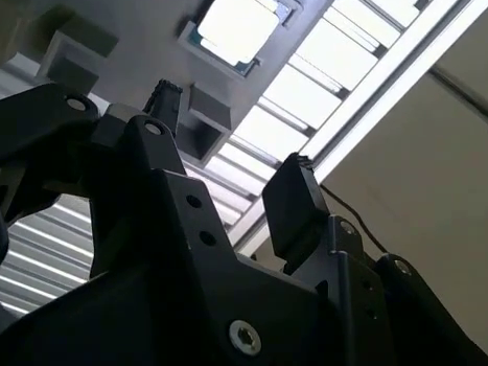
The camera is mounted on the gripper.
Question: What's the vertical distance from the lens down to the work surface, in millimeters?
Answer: 283 mm.

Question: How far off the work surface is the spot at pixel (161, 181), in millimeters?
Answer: 214 mm.

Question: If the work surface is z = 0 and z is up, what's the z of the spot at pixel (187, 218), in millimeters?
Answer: 224 mm.

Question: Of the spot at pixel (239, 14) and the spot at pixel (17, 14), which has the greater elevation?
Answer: The spot at pixel (17, 14).

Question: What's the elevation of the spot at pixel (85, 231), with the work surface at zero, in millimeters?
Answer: 0 mm.

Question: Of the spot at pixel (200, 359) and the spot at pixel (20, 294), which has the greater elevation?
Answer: The spot at pixel (200, 359).

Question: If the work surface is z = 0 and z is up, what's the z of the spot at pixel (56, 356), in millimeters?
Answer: 251 mm.

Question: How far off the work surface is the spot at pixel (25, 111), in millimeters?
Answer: 198 mm.

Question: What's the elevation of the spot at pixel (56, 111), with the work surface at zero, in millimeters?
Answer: 194 mm.

